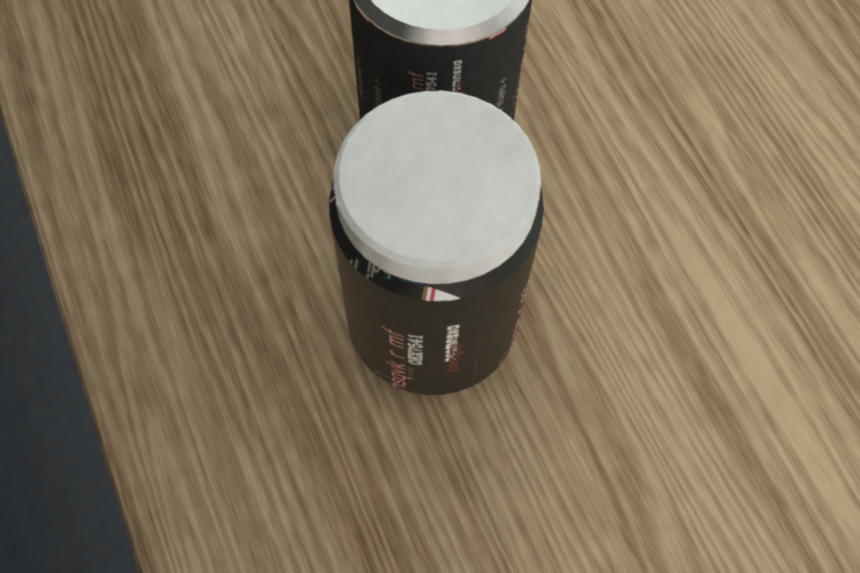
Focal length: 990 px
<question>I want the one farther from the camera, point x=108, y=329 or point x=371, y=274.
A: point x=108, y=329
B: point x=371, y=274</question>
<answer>A</answer>
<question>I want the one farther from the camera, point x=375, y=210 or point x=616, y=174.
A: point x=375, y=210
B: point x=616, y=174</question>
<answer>B</answer>
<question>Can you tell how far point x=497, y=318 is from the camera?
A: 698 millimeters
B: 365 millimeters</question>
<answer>B</answer>
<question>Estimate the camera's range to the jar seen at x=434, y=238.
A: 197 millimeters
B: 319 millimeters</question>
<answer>B</answer>
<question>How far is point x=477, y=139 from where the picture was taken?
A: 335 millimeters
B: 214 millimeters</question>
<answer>A</answer>
